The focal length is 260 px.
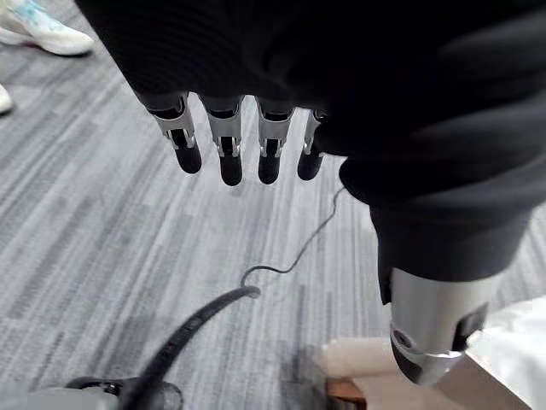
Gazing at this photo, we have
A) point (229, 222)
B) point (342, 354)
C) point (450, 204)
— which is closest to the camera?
point (450, 204)

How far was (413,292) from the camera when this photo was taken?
6.9 centimetres

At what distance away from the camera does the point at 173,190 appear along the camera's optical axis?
2.272ft

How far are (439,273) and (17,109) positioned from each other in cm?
104.5

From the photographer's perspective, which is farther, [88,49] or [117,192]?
[88,49]

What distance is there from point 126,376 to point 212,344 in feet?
0.502

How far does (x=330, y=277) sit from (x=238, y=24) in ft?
2.202

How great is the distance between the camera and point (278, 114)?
0.133 meters

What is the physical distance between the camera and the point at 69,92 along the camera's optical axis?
785 millimetres

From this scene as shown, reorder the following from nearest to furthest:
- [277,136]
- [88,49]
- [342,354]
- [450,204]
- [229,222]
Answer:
[450,204], [277,136], [342,354], [229,222], [88,49]

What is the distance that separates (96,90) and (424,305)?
105.6cm

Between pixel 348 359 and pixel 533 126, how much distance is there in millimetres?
554

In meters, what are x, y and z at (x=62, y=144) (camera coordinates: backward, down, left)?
(-0.684, -0.183, 0.576)

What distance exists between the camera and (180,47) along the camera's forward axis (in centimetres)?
6.1

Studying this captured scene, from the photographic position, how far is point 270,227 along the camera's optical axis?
27.95 inches

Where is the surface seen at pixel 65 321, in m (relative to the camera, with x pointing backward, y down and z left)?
(-0.487, 0.204, 0.406)

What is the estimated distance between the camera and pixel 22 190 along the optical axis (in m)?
0.587

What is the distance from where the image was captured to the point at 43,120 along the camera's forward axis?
71.1cm

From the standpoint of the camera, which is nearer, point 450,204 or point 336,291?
point 450,204

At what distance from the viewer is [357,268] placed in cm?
70.8

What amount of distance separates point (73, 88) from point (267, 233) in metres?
0.758

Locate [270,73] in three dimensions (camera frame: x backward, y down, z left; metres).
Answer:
(-0.061, -0.033, 0.002)
